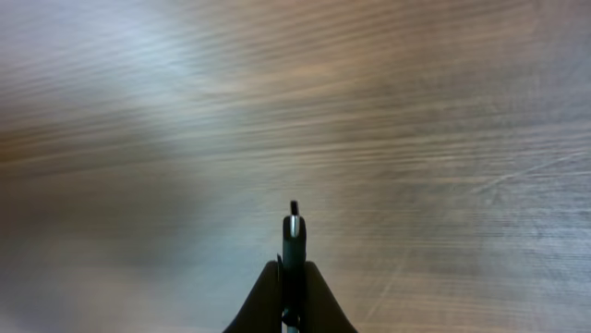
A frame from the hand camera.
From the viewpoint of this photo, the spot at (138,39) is 5.0 inches away.
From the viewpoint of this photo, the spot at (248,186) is 5.5 inches away.
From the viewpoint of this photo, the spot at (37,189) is 6.8 inches away.
